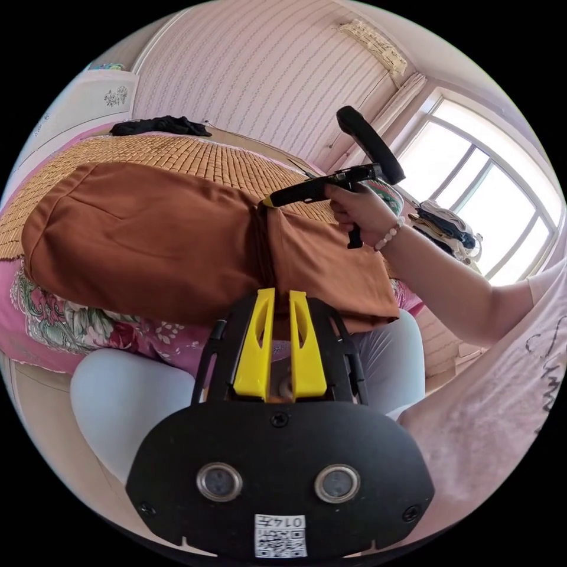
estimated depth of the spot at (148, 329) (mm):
147
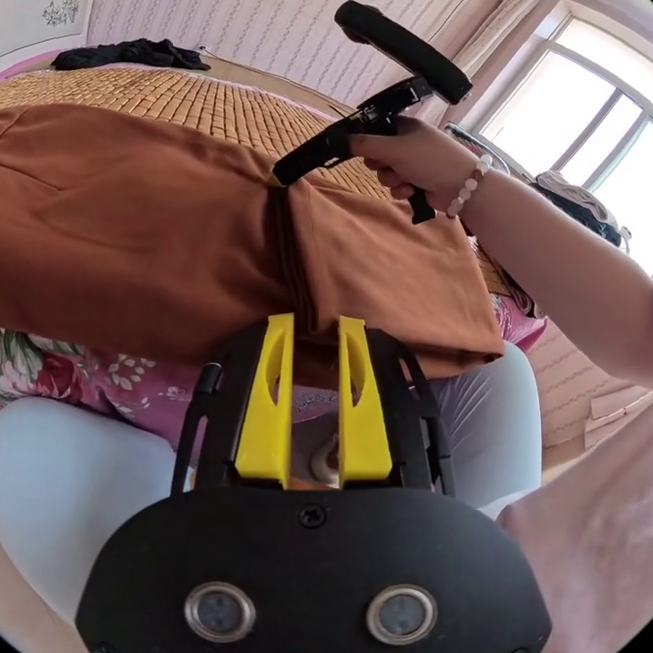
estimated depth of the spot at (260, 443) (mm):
68
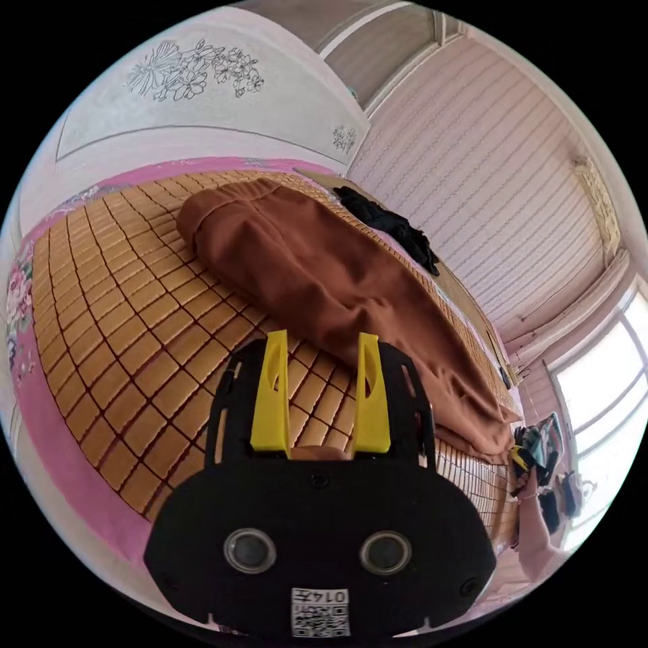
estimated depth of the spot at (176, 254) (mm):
184
